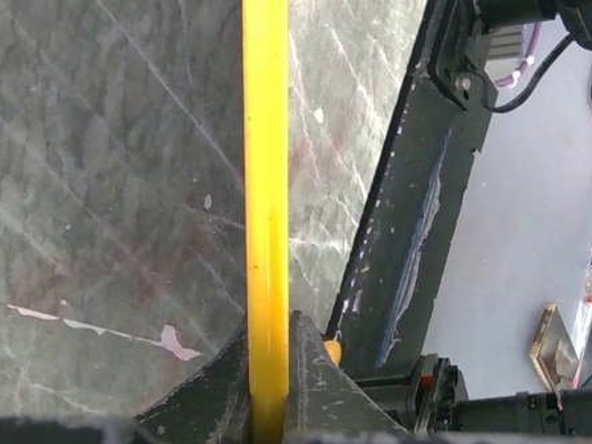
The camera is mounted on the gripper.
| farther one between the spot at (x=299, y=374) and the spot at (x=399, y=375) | spot at (x=399, y=375) |
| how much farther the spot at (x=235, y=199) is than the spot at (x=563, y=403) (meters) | 0.048 |
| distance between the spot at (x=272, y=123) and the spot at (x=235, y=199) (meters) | 0.251 |
